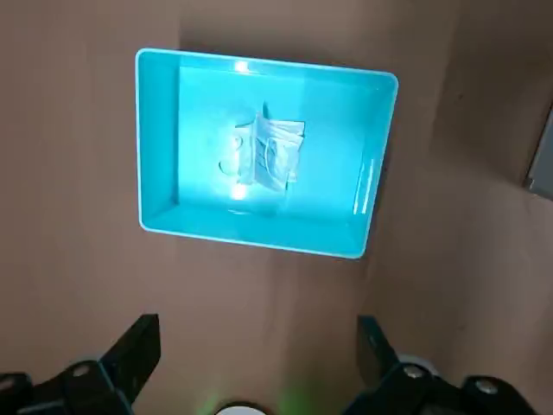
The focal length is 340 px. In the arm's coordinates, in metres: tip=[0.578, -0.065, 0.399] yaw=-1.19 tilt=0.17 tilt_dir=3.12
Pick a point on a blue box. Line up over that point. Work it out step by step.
Blue box: pixel (194, 97)
Going straight down, the gripper lands at: (293, 174)
Gap right in the image ≈ -0.150 m
Gap up in the image ≈ 0.117 m
Image right, in the arm's axes = (cos(yaw), sin(yaw)) = (cos(-1.19), sin(-1.19)) = (0.372, -0.928)
Image up, in the arm's axes = (-sin(yaw), cos(yaw)) = (0.928, 0.372)
Move = gap right · image right + gap up · image up = -0.150 · (0.372, -0.928) + 0.117 · (0.928, 0.372) = (0.053, 0.183) m
Target = tip + move = (0.578, -0.065) + (0.053, 0.183) = (0.631, 0.118) m
Length of the move = √(0.053² + 0.183²) = 0.191 m
Lined up before moving (within 0.02 m)? 0.191 ≥ 0.02, so no
